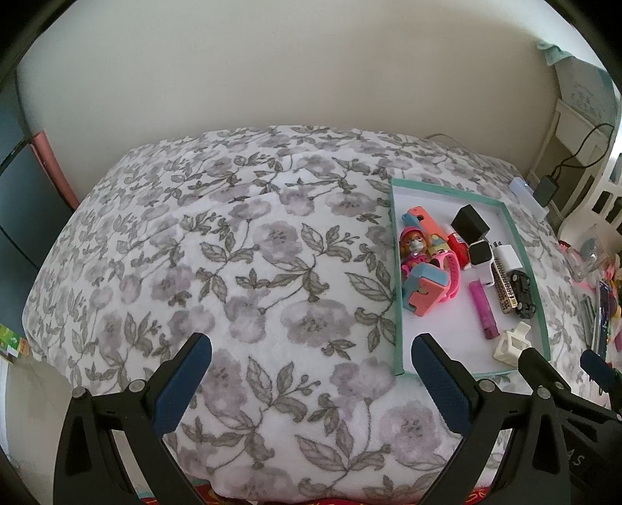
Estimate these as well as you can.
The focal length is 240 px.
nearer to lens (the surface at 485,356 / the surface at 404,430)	The surface at 404,430.
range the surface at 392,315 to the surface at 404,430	5 inches.
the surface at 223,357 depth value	9 inches.
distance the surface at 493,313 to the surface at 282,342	11 inches.
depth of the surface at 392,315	10 inches.
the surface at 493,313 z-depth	10 inches.
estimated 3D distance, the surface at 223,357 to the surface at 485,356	12 inches.
